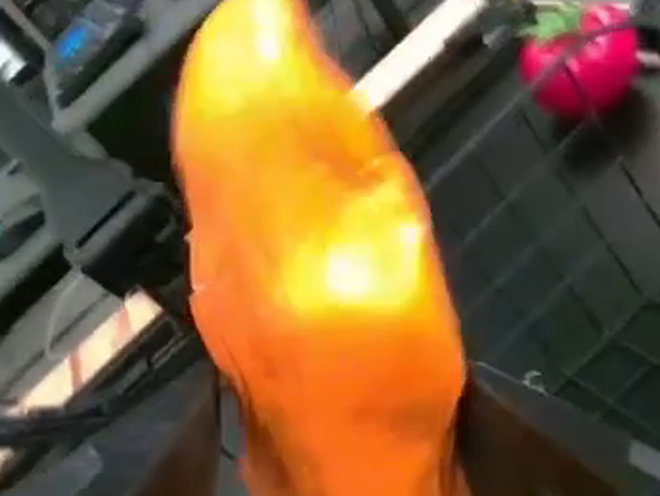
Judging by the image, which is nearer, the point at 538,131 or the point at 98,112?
the point at 538,131

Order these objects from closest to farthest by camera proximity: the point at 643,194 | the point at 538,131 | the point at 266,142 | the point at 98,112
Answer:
the point at 266,142 < the point at 643,194 < the point at 538,131 < the point at 98,112

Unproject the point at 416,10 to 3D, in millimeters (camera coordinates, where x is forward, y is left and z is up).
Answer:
(2992, -392, 1100)

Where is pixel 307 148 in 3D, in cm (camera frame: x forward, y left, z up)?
(9.1, 0.4, 1.4)

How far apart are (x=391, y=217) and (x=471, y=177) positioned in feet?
1.31

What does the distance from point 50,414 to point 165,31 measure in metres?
0.51

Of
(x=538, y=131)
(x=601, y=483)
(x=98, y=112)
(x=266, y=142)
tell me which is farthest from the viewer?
(x=98, y=112)

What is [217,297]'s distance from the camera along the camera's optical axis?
0.325ft

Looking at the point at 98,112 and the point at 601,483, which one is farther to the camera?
the point at 98,112

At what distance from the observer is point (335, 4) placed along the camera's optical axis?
3372mm

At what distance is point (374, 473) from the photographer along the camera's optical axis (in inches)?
3.78

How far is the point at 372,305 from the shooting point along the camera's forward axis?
0.09 m

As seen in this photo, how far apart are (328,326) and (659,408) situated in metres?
0.26

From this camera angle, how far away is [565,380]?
323 mm

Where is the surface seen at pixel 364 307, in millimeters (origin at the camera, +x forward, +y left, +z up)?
(89, -5, -9)

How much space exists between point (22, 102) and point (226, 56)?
17.69 inches

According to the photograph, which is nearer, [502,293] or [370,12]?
[502,293]

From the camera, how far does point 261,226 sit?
0.299 feet

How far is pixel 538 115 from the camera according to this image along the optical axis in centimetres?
48.1

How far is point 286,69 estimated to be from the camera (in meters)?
0.09

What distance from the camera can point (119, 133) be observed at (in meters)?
0.78
